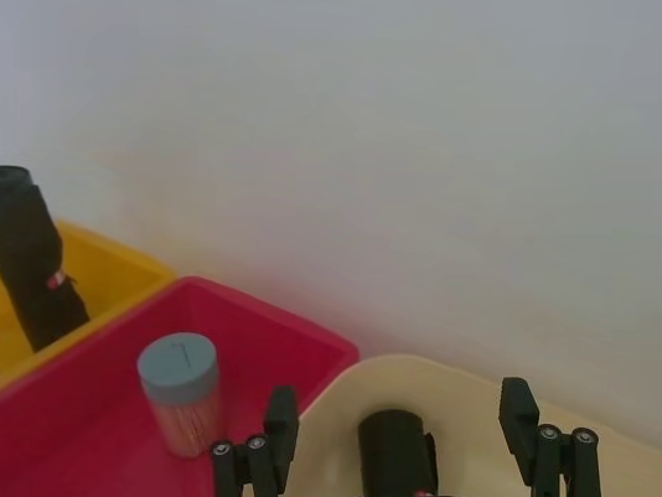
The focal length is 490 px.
Question: how wide the pink cylindrical container at (179,367) is?
Answer: About 42 mm, judging by the image.

Question: How far back from the lens is the pink cylindrical container at (179,367)?
Answer: Approximately 314 mm.

Question: What length does the pink cylindrical container at (179,367) have?
Answer: Roughly 88 mm at its longest.

